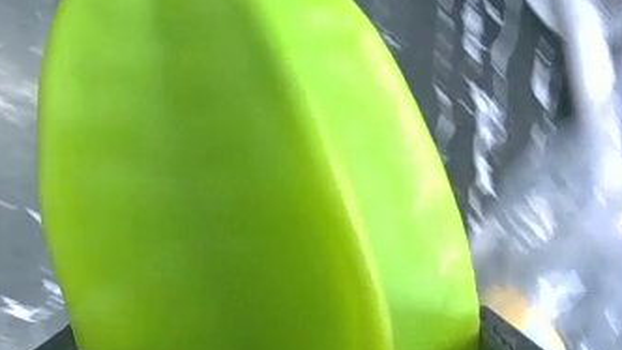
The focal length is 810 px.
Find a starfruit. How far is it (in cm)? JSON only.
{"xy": [251, 218], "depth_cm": 9.7}
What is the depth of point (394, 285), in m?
0.098
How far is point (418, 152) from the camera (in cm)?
10.5
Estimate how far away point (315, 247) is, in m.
0.094
